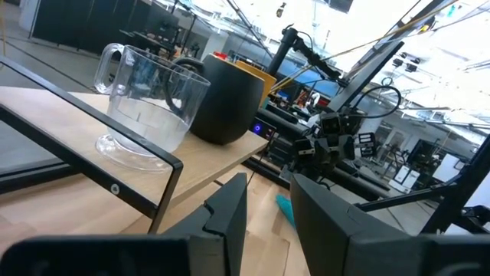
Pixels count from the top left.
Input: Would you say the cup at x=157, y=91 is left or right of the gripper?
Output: The cup at x=157, y=91 lies to the gripper's left.
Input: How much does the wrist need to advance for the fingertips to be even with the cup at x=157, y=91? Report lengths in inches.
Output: In the gripper's forward direction, the gap from the tips to the cup at x=157, y=91 measures 3.9 inches.
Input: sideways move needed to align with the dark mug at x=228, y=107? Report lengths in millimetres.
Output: The left-right offset of the dark mug at x=228, y=107 with respect to the end effector is 35 millimetres left.
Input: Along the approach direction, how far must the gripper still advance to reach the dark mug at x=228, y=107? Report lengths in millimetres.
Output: The fingertips would draw level with the dark mug at x=228, y=107 after a forward move of 217 millimetres.
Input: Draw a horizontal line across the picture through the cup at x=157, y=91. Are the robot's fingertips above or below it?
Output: In the picture, the robot's fingertips are below the cup at x=157, y=91.
